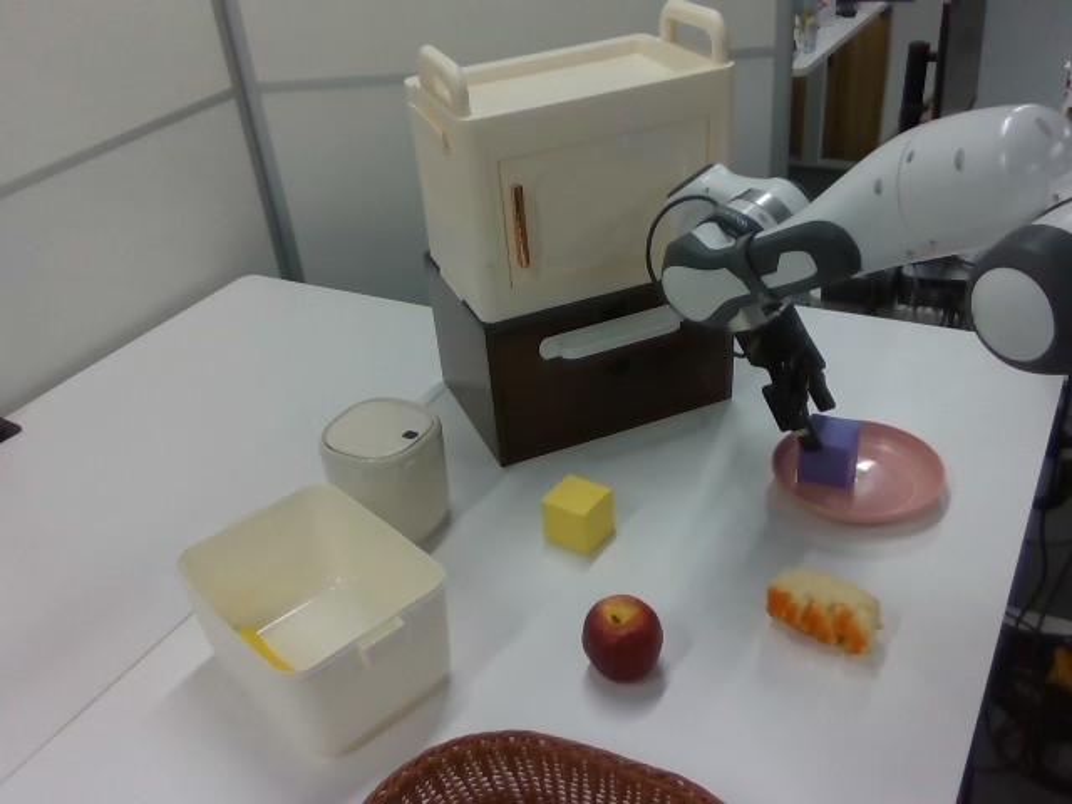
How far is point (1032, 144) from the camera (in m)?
0.729
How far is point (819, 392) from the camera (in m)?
1.260
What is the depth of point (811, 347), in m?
1.251
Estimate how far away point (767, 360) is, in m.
1.173
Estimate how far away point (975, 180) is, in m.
0.748
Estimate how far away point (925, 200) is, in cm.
79.0
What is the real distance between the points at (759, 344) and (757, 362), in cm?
2.7
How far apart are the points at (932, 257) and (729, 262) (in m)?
0.189
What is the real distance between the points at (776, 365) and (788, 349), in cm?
2.4
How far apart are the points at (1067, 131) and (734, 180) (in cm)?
38.9
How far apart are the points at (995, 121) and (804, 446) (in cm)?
51.3
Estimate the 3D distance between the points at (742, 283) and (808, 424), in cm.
28.4
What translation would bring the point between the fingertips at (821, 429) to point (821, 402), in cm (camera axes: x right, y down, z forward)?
0.9, -3.2, 3.1
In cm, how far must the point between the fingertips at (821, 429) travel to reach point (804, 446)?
5.8
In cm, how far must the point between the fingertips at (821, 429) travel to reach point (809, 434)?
5.8
